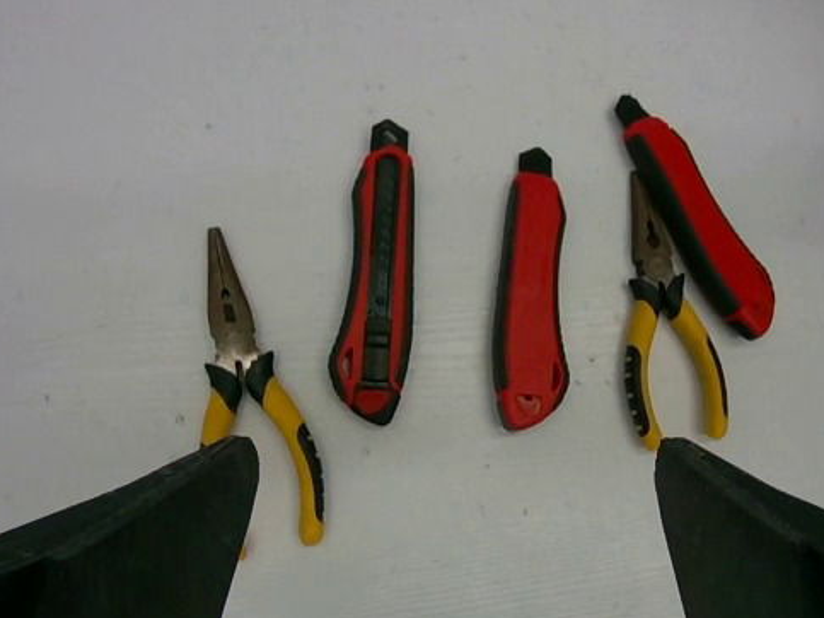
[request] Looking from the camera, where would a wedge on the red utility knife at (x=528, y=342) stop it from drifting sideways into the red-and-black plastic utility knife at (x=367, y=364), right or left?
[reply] Left.
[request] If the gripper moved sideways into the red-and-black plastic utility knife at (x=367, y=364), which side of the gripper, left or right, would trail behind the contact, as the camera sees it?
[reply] Right.
